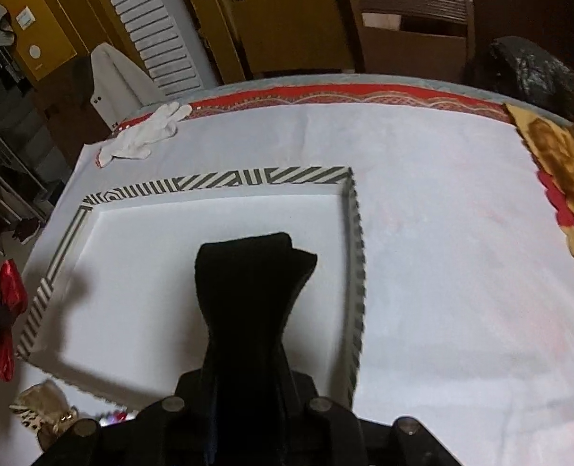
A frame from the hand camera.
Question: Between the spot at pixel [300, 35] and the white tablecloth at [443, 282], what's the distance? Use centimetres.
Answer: Approximately 83.3 cm.

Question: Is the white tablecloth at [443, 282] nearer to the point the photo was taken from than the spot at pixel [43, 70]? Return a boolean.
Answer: True

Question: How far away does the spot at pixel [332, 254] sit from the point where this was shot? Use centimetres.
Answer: Approximately 24.6 cm.

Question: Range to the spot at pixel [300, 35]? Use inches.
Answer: Approximately 29.1 in.

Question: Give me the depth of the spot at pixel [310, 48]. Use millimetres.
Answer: Approximately 770 mm.

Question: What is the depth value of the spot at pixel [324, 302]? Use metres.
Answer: Approximately 0.221 m.

